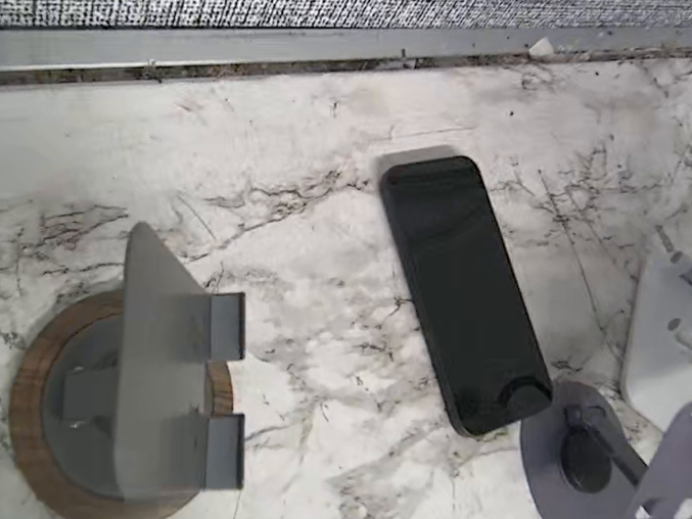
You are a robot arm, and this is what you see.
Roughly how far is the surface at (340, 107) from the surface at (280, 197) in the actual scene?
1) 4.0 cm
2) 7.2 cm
2
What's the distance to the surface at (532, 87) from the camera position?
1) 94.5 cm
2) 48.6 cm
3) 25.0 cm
2
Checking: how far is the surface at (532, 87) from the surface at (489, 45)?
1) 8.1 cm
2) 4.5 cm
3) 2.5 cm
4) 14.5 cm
2
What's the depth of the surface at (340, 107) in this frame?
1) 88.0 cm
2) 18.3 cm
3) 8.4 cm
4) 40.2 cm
4
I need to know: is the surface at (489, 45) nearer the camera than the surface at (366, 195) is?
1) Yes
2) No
2
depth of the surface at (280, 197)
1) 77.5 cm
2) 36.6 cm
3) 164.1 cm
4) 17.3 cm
2
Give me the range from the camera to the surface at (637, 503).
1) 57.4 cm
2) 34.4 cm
2
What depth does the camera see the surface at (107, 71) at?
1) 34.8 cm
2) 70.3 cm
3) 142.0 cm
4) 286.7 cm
1
